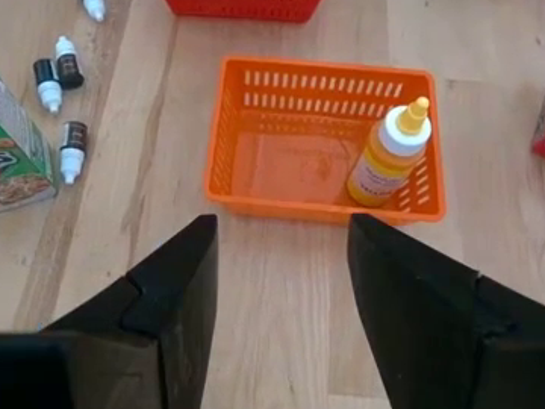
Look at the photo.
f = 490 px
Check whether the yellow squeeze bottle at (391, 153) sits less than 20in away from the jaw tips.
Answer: yep
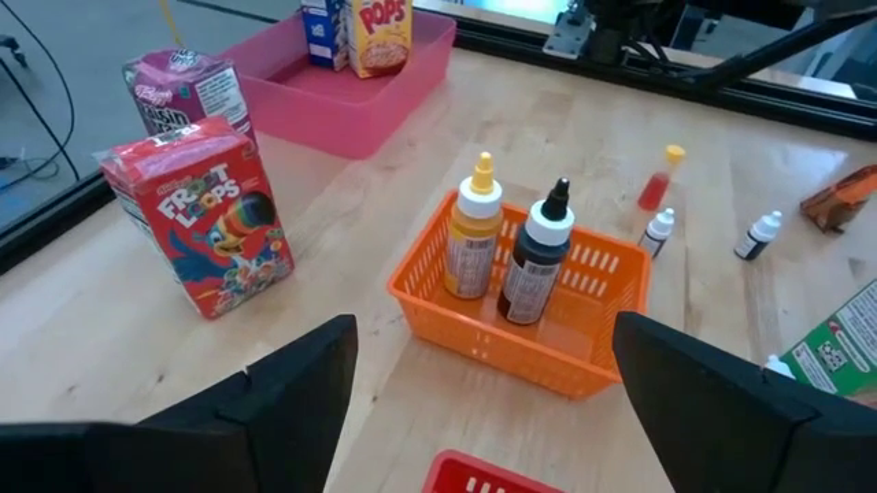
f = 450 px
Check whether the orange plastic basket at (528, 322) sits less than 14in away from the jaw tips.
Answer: yep
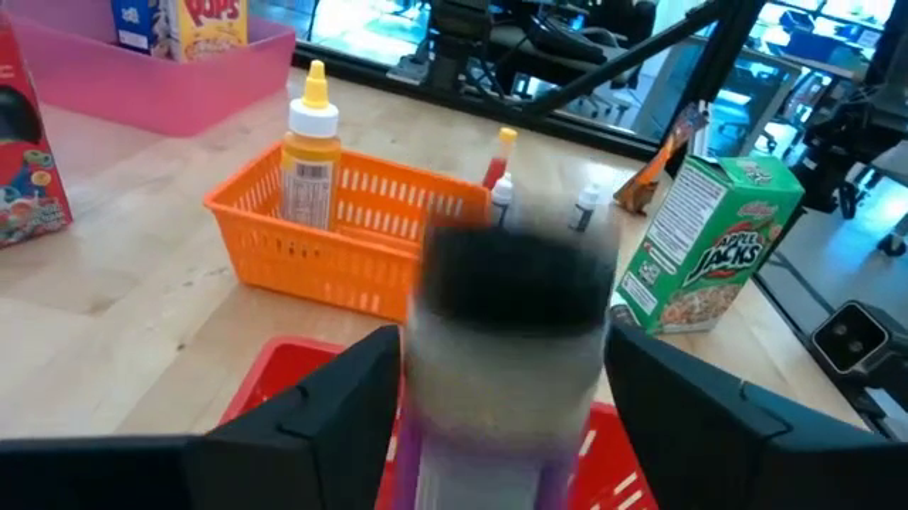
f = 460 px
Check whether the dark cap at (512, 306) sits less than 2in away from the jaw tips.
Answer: yep
